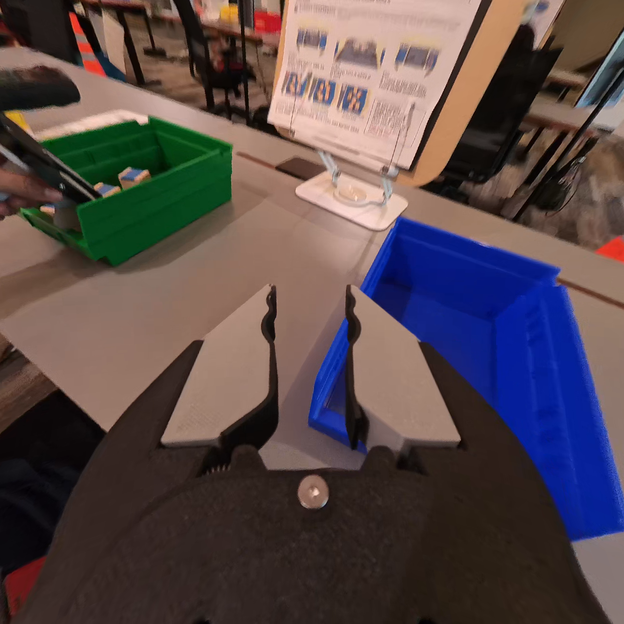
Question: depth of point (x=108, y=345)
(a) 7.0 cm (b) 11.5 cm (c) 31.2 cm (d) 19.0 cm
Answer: c

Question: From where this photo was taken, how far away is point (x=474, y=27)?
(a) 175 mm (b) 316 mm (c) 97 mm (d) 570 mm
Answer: b

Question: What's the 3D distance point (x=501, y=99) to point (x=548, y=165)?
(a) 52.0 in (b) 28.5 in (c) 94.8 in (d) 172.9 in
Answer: c

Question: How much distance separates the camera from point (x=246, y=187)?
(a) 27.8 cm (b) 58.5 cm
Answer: b

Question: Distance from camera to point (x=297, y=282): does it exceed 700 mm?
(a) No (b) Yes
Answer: a

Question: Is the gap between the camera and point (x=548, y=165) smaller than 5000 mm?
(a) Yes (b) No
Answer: a

